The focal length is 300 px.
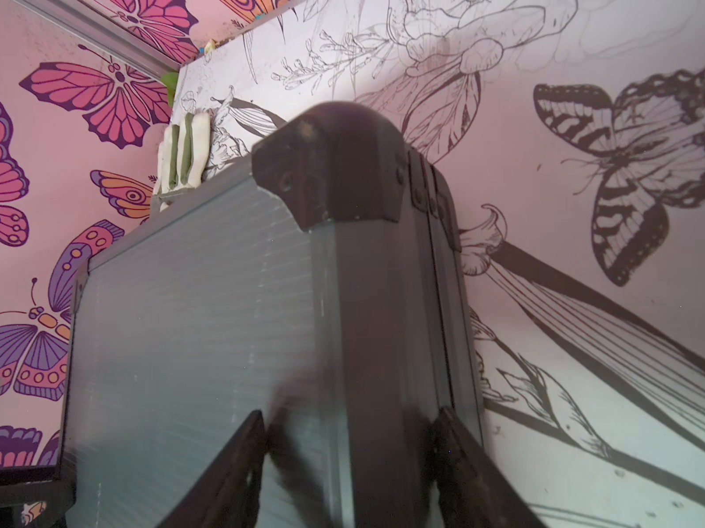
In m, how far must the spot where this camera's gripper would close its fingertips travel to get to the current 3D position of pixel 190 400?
0.07

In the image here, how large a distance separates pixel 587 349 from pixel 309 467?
0.12m

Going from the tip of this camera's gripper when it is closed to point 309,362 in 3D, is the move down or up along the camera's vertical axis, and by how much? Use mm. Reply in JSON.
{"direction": "up", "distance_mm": 24}

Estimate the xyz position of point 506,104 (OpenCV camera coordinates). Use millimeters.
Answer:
(82, -79, 158)

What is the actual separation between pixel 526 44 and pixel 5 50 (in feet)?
1.98

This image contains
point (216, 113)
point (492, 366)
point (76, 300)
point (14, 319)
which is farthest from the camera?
point (14, 319)

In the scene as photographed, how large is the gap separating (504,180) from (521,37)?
0.07 m

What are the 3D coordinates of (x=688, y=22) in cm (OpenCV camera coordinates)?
(13.6, -9.1, 12.0)

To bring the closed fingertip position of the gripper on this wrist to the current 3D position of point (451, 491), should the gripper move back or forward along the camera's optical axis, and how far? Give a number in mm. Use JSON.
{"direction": "back", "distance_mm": 23}

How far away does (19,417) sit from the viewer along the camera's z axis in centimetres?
41.9

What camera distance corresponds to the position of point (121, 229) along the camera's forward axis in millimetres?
487

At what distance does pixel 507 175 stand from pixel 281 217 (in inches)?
4.82

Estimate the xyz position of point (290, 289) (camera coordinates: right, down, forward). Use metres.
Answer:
(-0.019, 0.007, 0.089)

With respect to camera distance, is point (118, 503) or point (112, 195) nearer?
point (118, 503)

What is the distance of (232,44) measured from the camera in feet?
1.16

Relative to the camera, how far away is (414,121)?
0.625 feet

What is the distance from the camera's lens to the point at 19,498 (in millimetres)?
189

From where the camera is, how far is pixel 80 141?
1.440 feet

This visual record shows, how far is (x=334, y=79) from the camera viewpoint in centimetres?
23.9

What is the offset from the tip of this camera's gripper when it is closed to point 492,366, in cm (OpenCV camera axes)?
(7.0, -0.2, 5.2)

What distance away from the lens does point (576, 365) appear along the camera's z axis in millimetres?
130

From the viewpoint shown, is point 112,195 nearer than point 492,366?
No

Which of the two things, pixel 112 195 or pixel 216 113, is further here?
pixel 112 195

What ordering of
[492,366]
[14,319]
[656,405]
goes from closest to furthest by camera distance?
[656,405] < [492,366] < [14,319]

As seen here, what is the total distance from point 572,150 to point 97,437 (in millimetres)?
313

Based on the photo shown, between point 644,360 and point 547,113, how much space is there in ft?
0.36

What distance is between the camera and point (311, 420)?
7.8 centimetres
